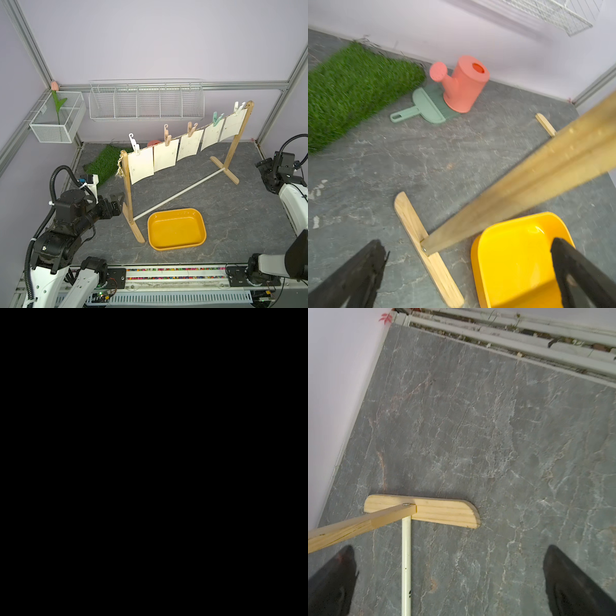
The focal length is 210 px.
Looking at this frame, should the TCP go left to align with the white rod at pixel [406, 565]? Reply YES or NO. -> YES
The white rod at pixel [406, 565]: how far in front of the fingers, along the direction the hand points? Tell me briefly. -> About 136 mm.
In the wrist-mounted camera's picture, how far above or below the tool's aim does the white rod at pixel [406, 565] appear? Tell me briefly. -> Roughly 204 mm down.
